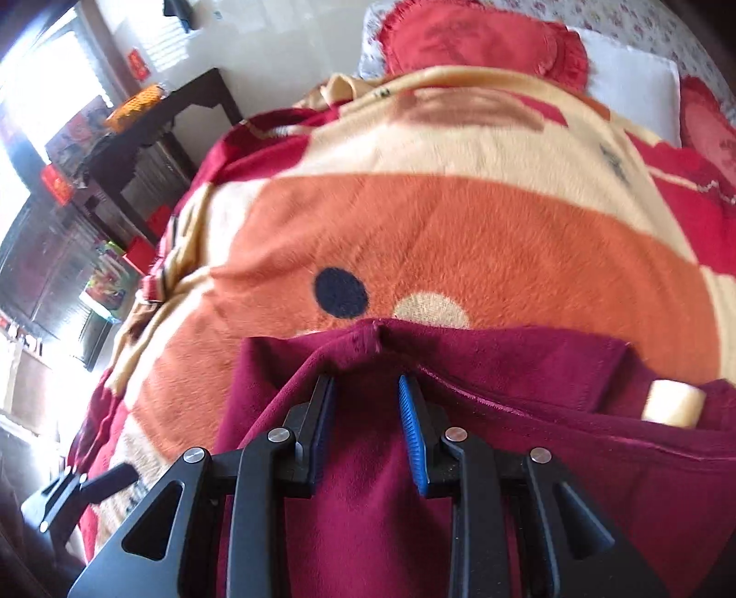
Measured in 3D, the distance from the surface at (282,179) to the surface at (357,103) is 13.1 centimetres.
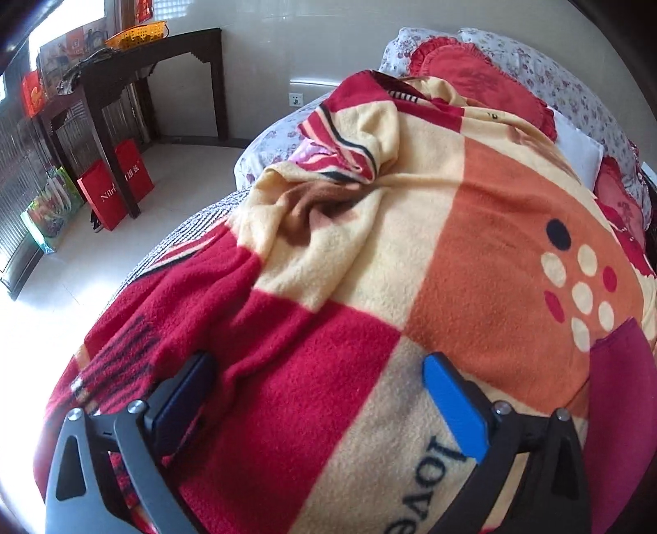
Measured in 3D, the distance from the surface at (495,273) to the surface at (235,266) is 15.2 centimetres.
